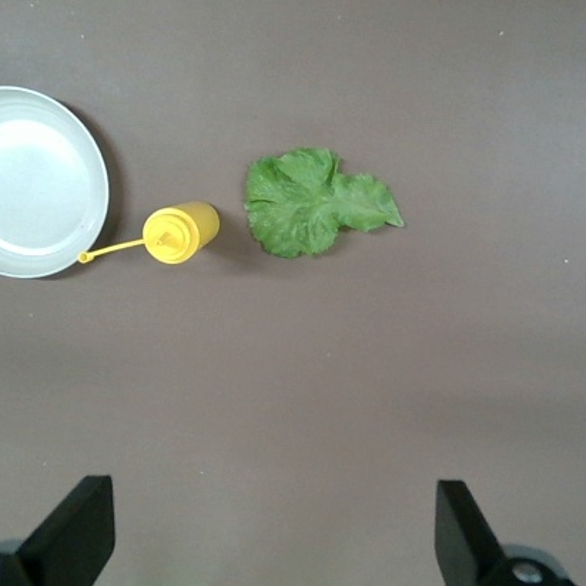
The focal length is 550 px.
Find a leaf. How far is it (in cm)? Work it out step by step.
Location: (301, 200)
Opposite edges: (249, 219), (375, 178)
Size in pixels = √((375 − 249)² + (219 − 178)²) = 133 px
True size ≈ 14.2 cm
Distance from the camera = focal length × true size / size in pixels = 550 × 14.2 / 133 = 58.7 cm
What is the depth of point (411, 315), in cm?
62.5
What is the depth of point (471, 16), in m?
0.56
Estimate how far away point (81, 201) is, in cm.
59.8
